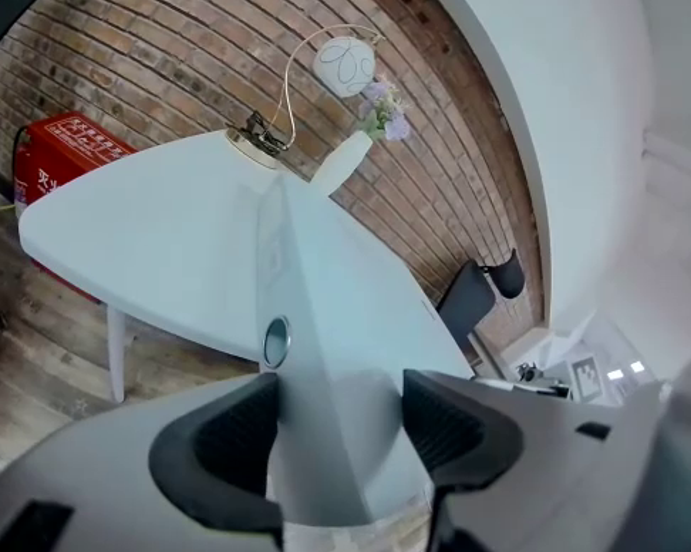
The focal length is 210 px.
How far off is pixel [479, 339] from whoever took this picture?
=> I'd estimate 1364 mm.
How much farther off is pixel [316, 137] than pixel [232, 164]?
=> Approximately 239 mm.
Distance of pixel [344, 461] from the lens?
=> Approximately 66 mm.
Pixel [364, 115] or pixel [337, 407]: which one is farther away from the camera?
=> Pixel [364, 115] is the more distant one.
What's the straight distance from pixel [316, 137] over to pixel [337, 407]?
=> Estimated: 672 mm.
